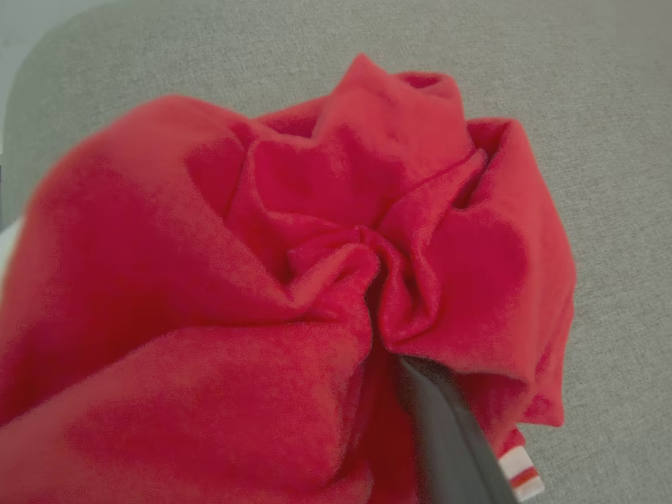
1. How far does pixel (536, 72) lie from the point of view of this shot?
[1] 13.9 inches [2] 7.9 inches
[2] 7.9 inches
2. What depth does the camera see pixel (655, 236) at?
[1] 6.6 inches [2] 3.7 inches
[1] 6.6 inches
3. Compute the depth of pixel (607, 350) in camera coordinates.
[1] 5.7 inches [2] 8.2 inches
[1] 5.7 inches
4. What distance separates pixel (633, 89) from pixel (621, 77) in inches?
0.4 inches
5. depth from camera for pixel (9, 19)
[1] 13.6 inches [2] 7.4 inches
[1] 13.6 inches
6. Quick one: depth of pixel (621, 77)?
[1] 37.3 inches [2] 8.1 inches [3] 17.4 inches [4] 79.9 inches
[2] 8.1 inches
7. Has pixel (578, 476) got more than 2.3 inches of space between it and the camera?
[1] No [2] Yes
[2] Yes
8. Report the depth value at pixel (633, 89).
[1] 8.0 inches [2] 5.4 inches
[1] 8.0 inches
